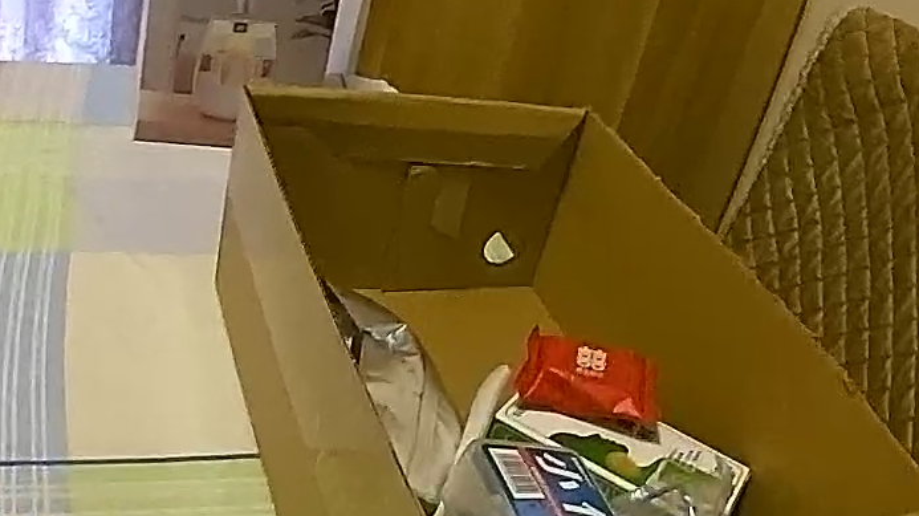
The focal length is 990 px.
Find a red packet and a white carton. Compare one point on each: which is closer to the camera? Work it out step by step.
Red packet: at (589, 376), depth ≈ 43.8 cm
White carton: at (248, 17), depth ≈ 66.3 cm
Compare the depths: 43.8 < 66.3
Closer to the camera: red packet
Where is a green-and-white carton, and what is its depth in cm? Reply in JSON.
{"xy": [626, 462], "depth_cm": 42.1}
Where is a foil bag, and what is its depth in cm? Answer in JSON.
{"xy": [401, 376], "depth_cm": 42.7}
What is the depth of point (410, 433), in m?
0.412
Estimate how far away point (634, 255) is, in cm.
52.7
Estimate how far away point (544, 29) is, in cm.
90.3
